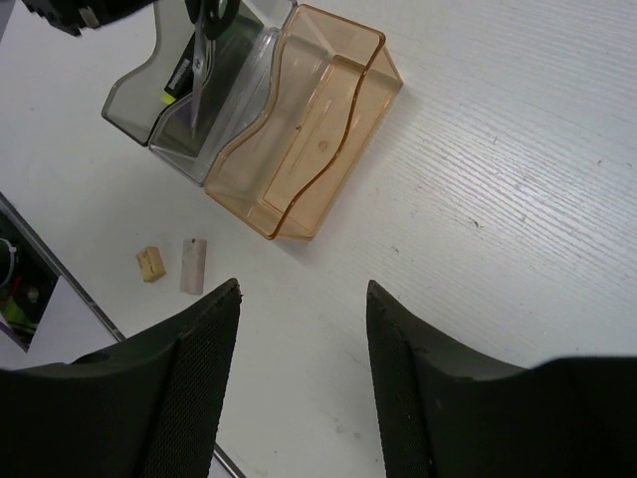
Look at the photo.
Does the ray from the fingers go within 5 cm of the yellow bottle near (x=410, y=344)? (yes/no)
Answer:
I can't answer that: there isn't a yellow bottle in the photo.
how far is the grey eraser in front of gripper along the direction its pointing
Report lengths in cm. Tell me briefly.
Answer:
Roughly 14.4 cm ahead of the tips.
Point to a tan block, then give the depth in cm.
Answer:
(x=149, y=265), 40.7 cm
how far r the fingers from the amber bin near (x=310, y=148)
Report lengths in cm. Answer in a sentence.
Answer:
The fingertips are 22.1 cm from the amber bin near (x=310, y=148).
